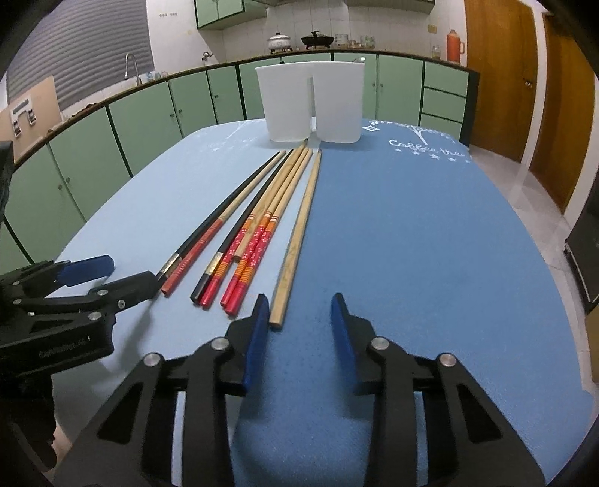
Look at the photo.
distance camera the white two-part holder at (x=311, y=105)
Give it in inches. 11.3 inches
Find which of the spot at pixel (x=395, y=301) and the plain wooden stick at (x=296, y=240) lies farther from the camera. the plain wooden stick at (x=296, y=240)
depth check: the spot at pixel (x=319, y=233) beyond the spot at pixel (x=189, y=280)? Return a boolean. true
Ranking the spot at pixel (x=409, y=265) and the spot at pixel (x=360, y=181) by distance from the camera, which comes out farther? the spot at pixel (x=360, y=181)
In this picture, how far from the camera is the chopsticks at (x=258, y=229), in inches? 6.9 inches
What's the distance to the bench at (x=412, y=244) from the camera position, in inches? 6.2 inches
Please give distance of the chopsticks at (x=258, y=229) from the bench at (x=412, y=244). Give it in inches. 4.6 inches
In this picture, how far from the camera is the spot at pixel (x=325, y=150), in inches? 11.4 inches
